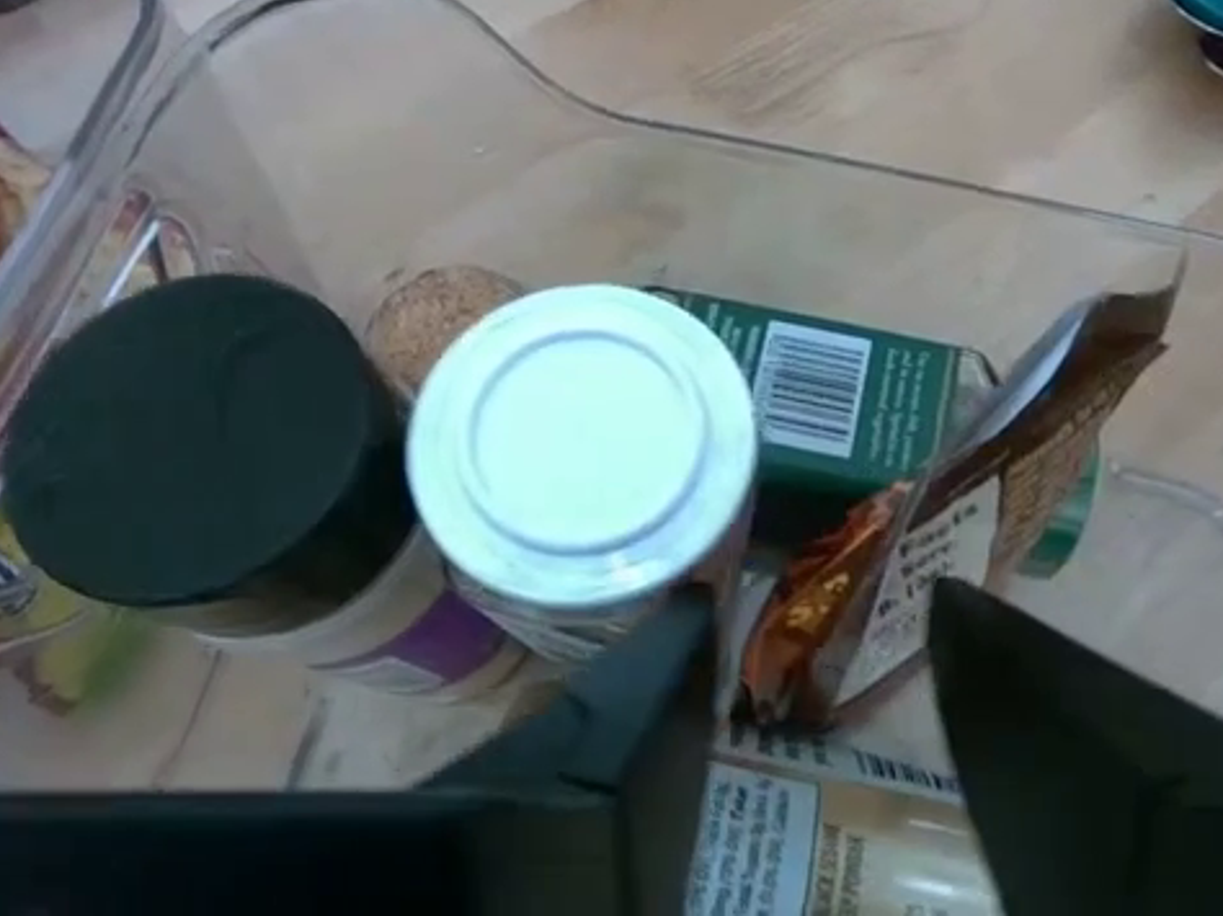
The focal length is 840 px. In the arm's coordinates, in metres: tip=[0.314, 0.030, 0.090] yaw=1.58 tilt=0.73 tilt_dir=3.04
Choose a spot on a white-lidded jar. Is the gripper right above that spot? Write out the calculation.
White-lidded jar: pixel (581, 447)
Going straight down, the gripper lands at: (782, 641)
Error right in the image ≈ -0.031 m
Error up in the image ≈ 0.019 m
Image right, in the arm's axes = (cos(yaw), sin(yaw)) = (cos(1.58), sin(1.58)) = (-0.009, 1.000)
Image up, in the arm's axes = (-sin(yaw), cos(yaw)) = (-1.000, -0.009)
Move = error right × image right + error up × image up = -0.031 × (-0.009, 1.000) + 0.019 × (-1.000, -0.009) = (-0.019, -0.031) m
New position = tip + move = (0.314, 0.030) + (-0.019, -0.031) = (0.295, -0.001) m
Length of the move = √((-0.019)² + (-0.031)²) = 0.036 m
Lined up (within 0.02 m)? 0.036 ≥ 0.02, so no
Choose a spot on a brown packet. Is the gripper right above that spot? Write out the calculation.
Brown packet: pixel (935, 553)
Going straight down, the gripper lands at: (782, 641)
Error right in the image ≈ 0.021 m
Error up in the image ≈ 0.011 m
Image right, in the arm's axes = (cos(yaw), sin(yaw)) = (cos(1.58), sin(1.58)) = (-0.009, 1.000)
Image up, in the arm's axes = (-sin(yaw), cos(yaw)) = (-1.000, -0.009)
Move = error right × image right + error up × image up = 0.021 × (-0.009, 1.000) + 0.011 × (-1.000, -0.009) = (-0.011, 0.021) m
New position = tip + move = (0.314, 0.030) + (-0.011, 0.021) = (0.303, 0.051) m
Length of the move = √((-0.011)² + 0.021²) = 0.024 m
Lined up (within 0.02 m)? 0.024 ≥ 0.02, so no
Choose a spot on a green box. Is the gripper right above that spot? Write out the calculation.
Green box: pixel (847, 406)
Going straight down, the gripper lands at: (782, 641)
Error right in the image ≈ 0.020 m
Error up in the image ≈ 0.056 m
Image right, in the arm's axes = (cos(yaw), sin(yaw)) = (cos(1.58), sin(1.58)) = (-0.009, 1.000)
Image up, in the arm's axes = (-sin(yaw), cos(yaw)) = (-1.000, -0.009)
Move = error right × image right + error up × image up = 0.020 × (-0.009, 1.000) + 0.056 × (-1.000, -0.009) = (-0.056, 0.019) m
New position = tip + move = (0.314, 0.030) + (-0.056, 0.019) = (0.258, 0.049) m
Length of the move = √((-0.056)² + 0.019²) = 0.059 m
Lined up (within 0.02 m)? 0.059 ≥ 0.02, so no
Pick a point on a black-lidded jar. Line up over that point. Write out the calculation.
Black-lidded jar: pixel (210, 447)
Going straight down, the gripper lands at: (782, 641)
Error right in the image ≈ -0.077 m
Error up in the image ≈ 0.017 m
Image right, in the arm's axes = (cos(yaw), sin(yaw)) = (cos(1.58), sin(1.58)) = (-0.009, 1.000)
Image up, in the arm's axes = (-sin(yaw), cos(yaw)) = (-1.000, -0.009)
Move = error right × image right + error up × image up = -0.077 × (-0.009, 1.000) + 0.017 × (-1.000, -0.009) = (-0.016, -0.077) m
New position = tip + move = (0.314, 0.030) + (-0.016, -0.077) = (0.298, -0.047) m
Length of the move = √((-0.016)² + (-0.077)²) = 0.079 m
Lined up before moving (within 0.02 m)? 0.079 ≥ 0.02, so no
